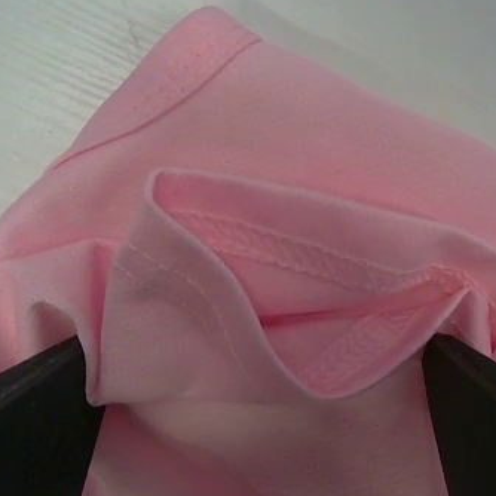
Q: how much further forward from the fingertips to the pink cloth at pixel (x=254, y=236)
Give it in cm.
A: 1.5 cm
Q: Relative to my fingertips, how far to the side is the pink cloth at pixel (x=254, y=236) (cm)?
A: left: 0.3 cm
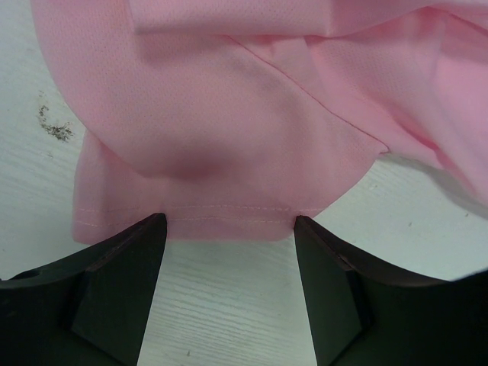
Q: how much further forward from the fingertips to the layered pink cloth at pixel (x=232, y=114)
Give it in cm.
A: 2.8 cm
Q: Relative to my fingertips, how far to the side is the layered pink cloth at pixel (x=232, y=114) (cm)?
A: right: 0.2 cm
